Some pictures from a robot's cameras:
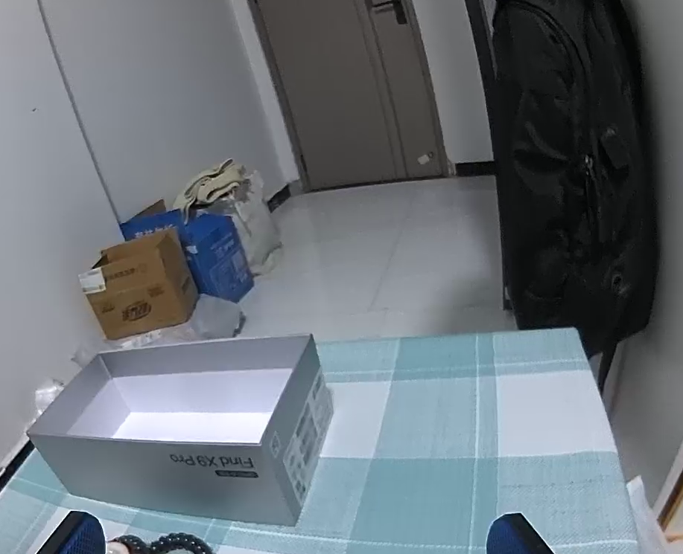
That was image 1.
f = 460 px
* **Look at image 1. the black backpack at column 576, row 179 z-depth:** 389 mm
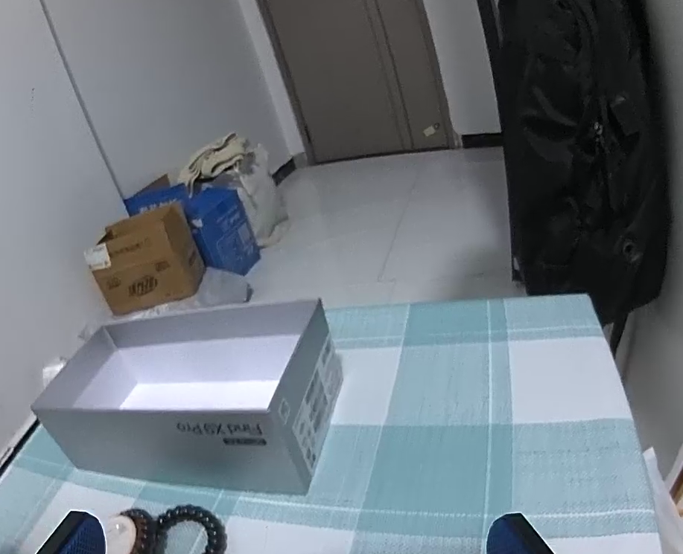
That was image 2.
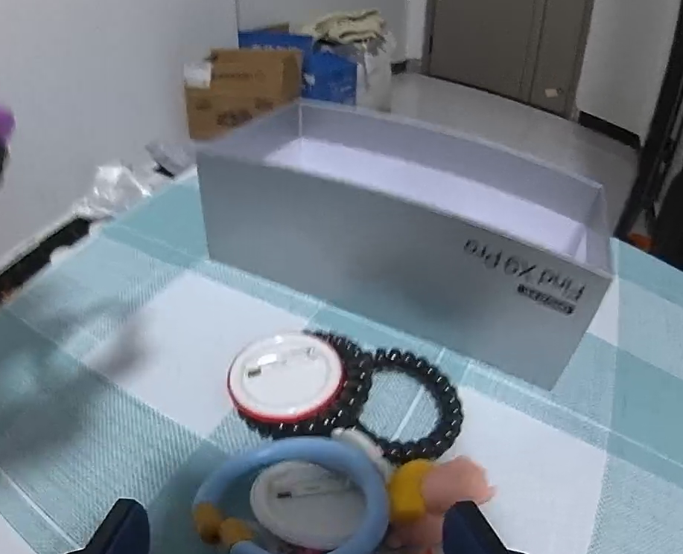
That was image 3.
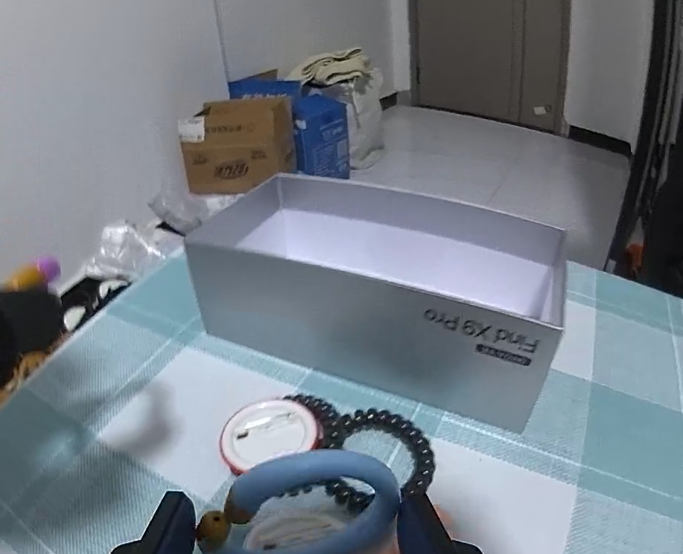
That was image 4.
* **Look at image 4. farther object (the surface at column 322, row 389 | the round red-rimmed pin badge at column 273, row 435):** The surface at column 322, row 389
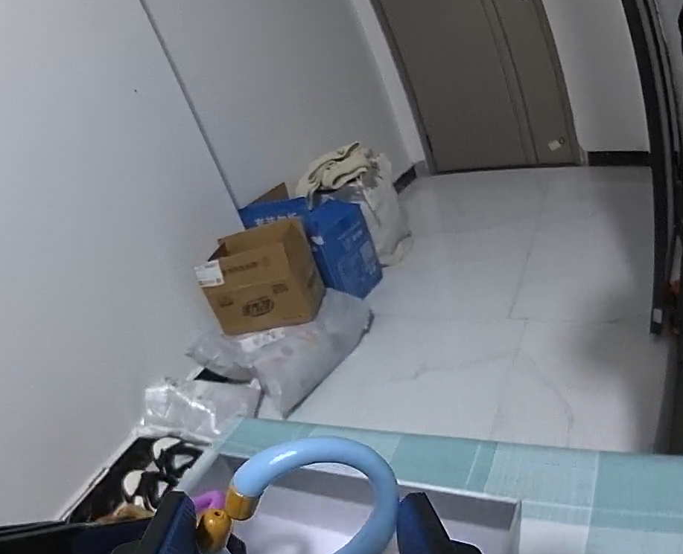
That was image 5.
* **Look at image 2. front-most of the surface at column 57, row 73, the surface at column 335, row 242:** The surface at column 57, row 73
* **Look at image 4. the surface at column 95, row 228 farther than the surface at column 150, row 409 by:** 800 mm
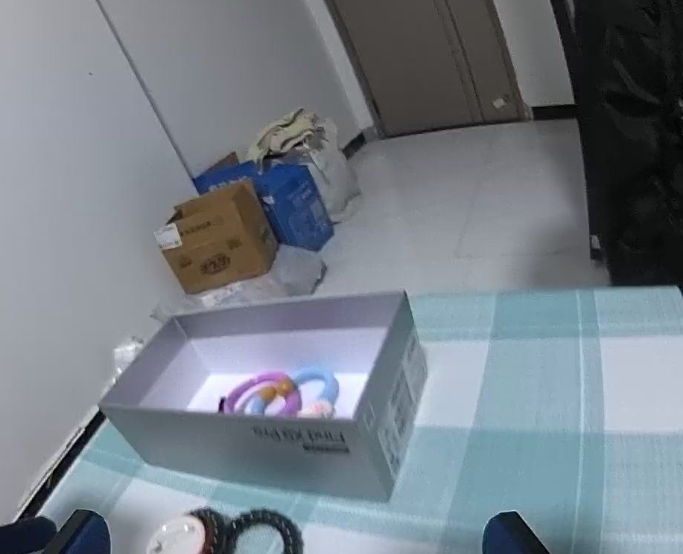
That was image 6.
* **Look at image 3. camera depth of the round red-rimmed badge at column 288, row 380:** 159 mm
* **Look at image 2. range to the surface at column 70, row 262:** 1126 mm
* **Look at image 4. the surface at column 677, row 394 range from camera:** 207 mm
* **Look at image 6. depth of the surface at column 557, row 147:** 1758 mm
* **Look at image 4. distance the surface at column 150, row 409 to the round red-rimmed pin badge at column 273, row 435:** 73 mm
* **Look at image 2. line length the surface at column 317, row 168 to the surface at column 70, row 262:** 1674 mm
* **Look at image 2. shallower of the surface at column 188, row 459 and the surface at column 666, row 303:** The surface at column 188, row 459
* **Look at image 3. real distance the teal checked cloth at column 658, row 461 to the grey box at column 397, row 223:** 150 mm
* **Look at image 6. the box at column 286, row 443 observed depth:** 202 mm
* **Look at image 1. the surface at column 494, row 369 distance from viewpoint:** 302 mm
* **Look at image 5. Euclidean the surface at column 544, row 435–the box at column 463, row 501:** 682 mm
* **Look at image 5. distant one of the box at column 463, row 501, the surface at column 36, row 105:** The surface at column 36, row 105
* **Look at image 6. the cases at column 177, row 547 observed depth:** 197 mm
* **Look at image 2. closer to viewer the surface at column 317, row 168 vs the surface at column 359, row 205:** The surface at column 359, row 205
